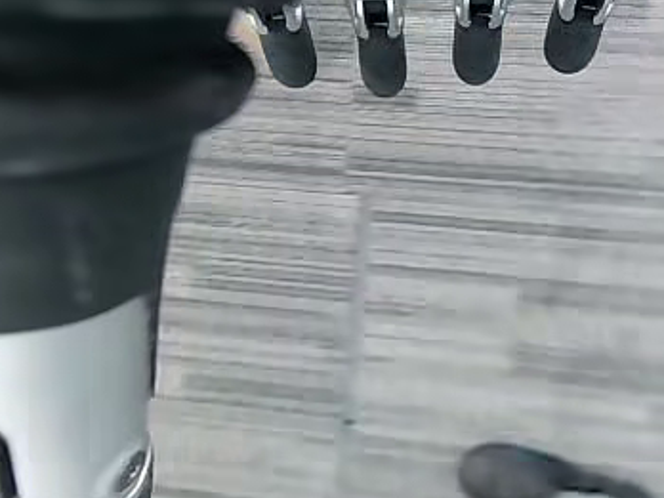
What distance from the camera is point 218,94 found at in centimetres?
6.6

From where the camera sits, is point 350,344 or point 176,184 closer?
point 176,184

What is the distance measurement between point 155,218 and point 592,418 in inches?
20.38

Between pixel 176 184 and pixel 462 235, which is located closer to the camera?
pixel 176 184

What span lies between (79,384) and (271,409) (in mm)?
491

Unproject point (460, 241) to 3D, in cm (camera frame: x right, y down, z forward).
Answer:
(11.3, -0.7, 51.7)

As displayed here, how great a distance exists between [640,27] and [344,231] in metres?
0.302

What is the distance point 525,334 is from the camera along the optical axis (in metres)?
0.514

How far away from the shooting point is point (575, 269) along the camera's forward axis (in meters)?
0.500

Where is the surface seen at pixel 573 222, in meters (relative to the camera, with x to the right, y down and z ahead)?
(0.204, -0.023, 0.495)

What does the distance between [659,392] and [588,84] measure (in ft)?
0.867

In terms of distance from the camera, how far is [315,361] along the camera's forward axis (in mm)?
536

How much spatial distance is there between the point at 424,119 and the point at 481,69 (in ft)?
1.088

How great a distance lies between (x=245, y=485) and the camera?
21.70 inches

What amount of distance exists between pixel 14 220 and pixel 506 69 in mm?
506

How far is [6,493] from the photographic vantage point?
0.078 metres

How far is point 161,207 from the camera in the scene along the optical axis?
2.66 inches

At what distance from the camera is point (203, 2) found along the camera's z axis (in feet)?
0.192

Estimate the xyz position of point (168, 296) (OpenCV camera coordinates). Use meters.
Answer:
(-0.146, 0.042, 0.552)

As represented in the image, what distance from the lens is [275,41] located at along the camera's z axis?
14.9 centimetres
